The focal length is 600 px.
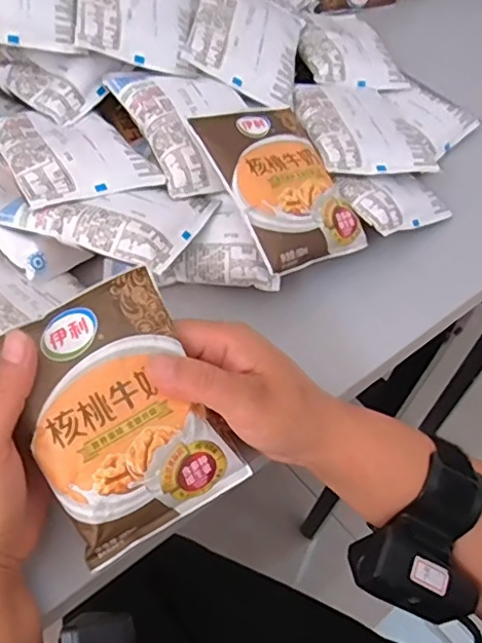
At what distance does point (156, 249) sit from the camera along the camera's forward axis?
1.259 feet

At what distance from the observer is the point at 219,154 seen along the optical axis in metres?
0.42

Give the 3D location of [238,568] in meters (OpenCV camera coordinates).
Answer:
(-0.003, 0.323, 0.750)

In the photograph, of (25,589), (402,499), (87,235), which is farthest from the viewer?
(87,235)

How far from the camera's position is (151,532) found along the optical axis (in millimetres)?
313

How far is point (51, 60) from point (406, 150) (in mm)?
281

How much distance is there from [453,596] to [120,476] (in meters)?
0.19

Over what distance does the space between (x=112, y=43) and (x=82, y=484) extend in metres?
0.34

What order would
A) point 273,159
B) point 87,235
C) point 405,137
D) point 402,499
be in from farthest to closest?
point 405,137 > point 273,159 > point 87,235 > point 402,499

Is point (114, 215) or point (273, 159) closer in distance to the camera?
point (114, 215)

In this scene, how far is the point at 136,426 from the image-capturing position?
0.29m

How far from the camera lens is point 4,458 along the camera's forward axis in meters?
0.27

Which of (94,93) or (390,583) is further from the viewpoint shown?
(94,93)

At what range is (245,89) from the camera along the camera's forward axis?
49.7 cm

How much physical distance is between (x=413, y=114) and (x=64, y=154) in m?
0.31

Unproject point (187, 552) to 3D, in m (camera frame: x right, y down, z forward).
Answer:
(-0.073, 0.314, 0.780)

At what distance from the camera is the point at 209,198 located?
0.45 m

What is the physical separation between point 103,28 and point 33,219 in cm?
16.9

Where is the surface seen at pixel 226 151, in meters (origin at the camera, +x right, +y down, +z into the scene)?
(-0.011, -0.117, 0.428)

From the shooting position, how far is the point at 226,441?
323mm

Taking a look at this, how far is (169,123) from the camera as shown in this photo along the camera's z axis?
44.6cm

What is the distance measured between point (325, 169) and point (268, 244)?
0.09 meters
